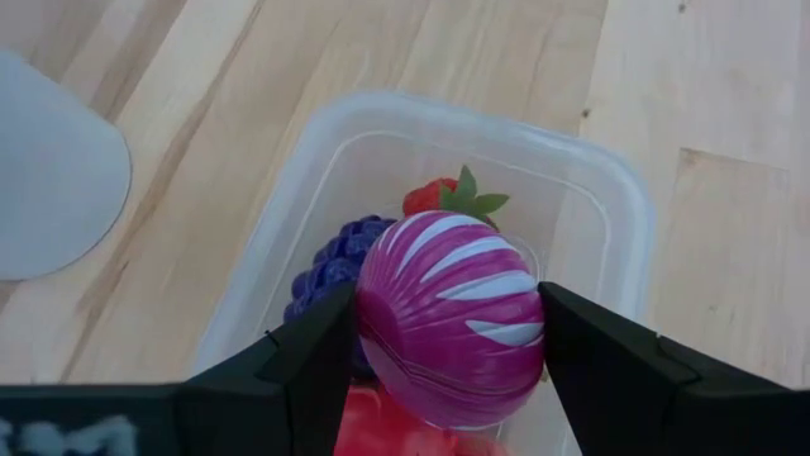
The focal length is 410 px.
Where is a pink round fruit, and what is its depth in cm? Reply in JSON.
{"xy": [448, 298], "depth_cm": 8.7}
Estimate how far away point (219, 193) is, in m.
0.203
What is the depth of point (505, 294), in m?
0.088
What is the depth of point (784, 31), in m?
0.208
